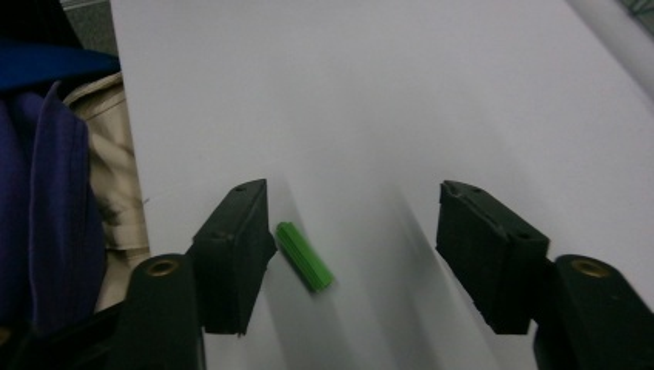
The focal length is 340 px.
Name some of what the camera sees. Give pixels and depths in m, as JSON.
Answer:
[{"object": "small green plug", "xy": [304, 256], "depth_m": 0.110}]

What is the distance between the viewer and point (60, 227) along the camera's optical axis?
0.158 metres

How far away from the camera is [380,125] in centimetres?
13.2

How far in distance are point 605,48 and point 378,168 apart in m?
0.116

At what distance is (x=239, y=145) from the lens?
0.425 feet

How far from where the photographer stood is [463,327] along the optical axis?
0.105m

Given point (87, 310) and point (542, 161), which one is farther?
point (87, 310)

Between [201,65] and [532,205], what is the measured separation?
0.468 feet

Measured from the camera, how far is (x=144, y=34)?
0.495 ft

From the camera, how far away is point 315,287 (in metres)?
0.108

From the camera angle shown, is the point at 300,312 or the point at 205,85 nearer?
the point at 300,312

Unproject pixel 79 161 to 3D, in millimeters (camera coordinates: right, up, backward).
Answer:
(-132, 12, -178)

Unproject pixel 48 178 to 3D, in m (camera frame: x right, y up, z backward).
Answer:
(-0.136, 0.003, -0.163)

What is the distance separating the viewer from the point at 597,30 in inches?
5.85

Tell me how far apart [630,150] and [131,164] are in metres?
0.236

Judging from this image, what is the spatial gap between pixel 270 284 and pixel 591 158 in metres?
0.127

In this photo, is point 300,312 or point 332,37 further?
point 332,37

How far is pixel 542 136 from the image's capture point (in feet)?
0.424
